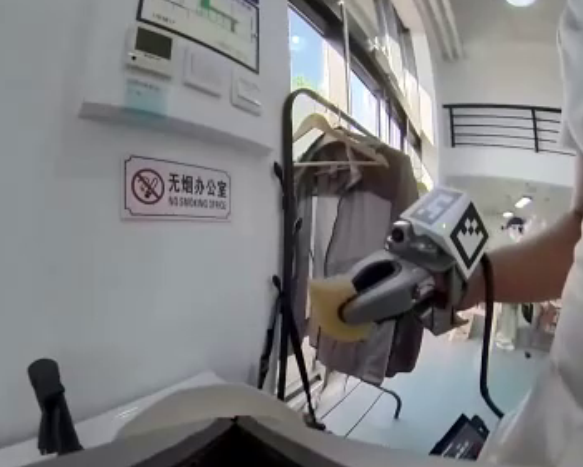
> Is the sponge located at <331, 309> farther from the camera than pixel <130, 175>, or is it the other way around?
pixel <130, 175>
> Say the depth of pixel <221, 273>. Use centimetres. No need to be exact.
55 centimetres
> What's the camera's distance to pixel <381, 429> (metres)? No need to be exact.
1.43 metres
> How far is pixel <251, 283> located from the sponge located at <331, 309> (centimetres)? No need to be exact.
40 centimetres
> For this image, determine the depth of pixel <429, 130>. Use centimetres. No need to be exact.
357 centimetres
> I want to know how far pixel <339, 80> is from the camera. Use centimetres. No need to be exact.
162 centimetres
